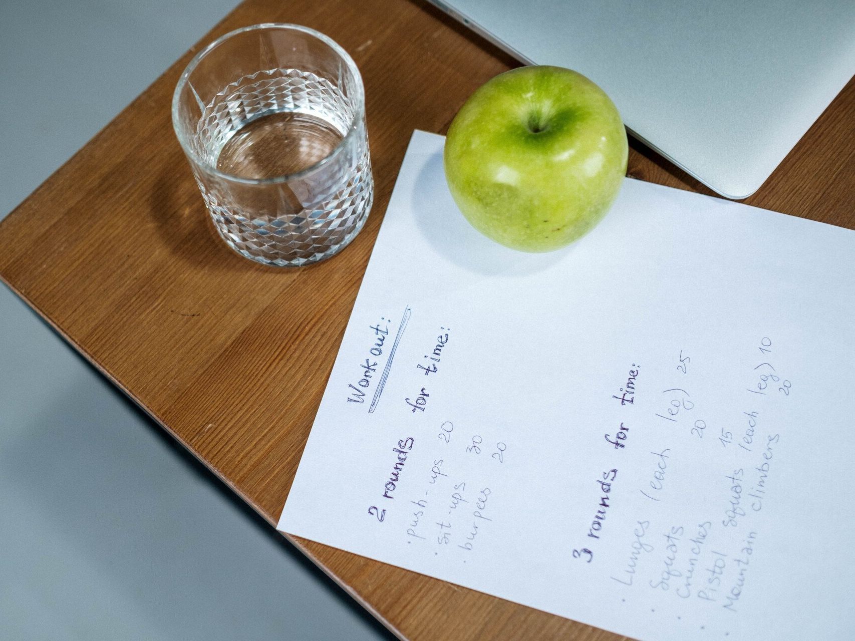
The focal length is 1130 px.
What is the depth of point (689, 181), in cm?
54.6
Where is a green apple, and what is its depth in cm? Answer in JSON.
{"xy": [536, 157], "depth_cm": 47.3}
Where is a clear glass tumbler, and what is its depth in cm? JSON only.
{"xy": [278, 142], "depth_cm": 54.7}
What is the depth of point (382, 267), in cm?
53.7
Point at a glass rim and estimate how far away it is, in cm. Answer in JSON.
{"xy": [285, 176], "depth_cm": 47.0}
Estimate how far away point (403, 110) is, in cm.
56.6
